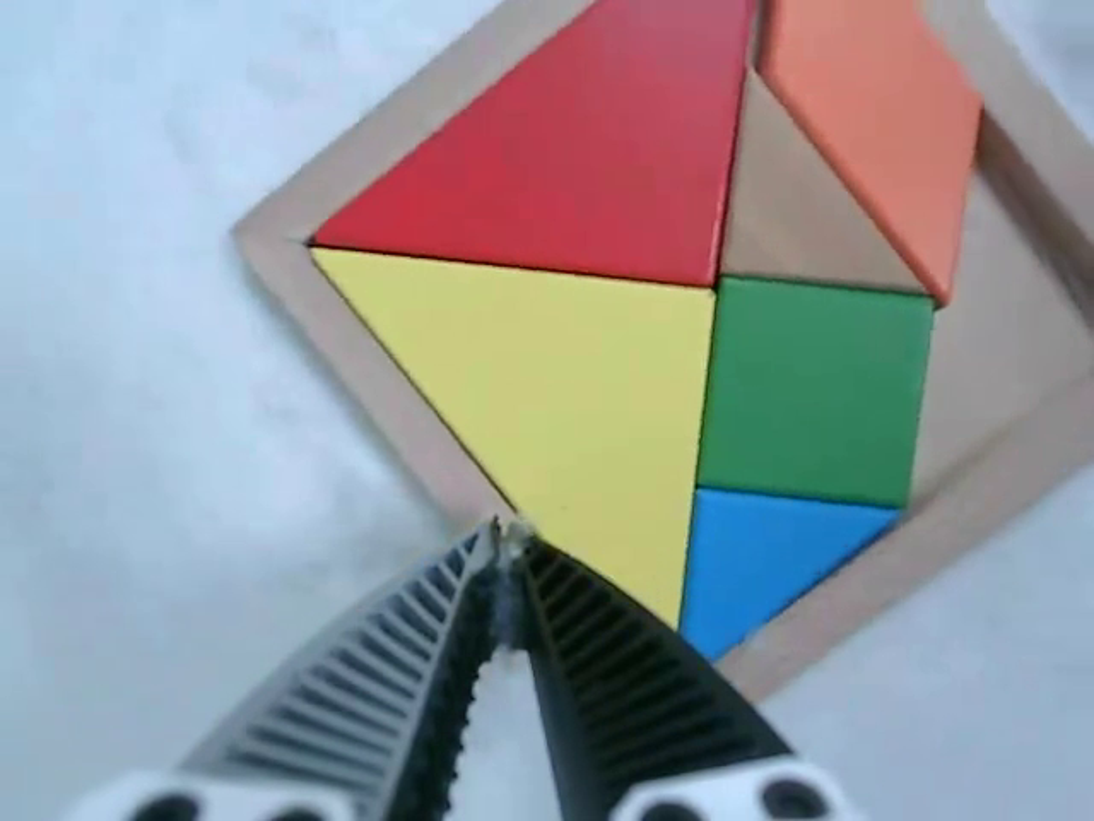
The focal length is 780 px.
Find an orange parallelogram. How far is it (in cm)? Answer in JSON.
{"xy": [872, 120], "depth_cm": 11.7}
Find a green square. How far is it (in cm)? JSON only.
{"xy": [812, 385], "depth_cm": 11.9}
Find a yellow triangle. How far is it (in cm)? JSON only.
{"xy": [547, 394], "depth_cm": 12.1}
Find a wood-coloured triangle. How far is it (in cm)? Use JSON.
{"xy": [804, 206], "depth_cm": 11.8}
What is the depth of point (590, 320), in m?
0.120
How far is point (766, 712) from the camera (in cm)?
13.2
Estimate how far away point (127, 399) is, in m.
0.134
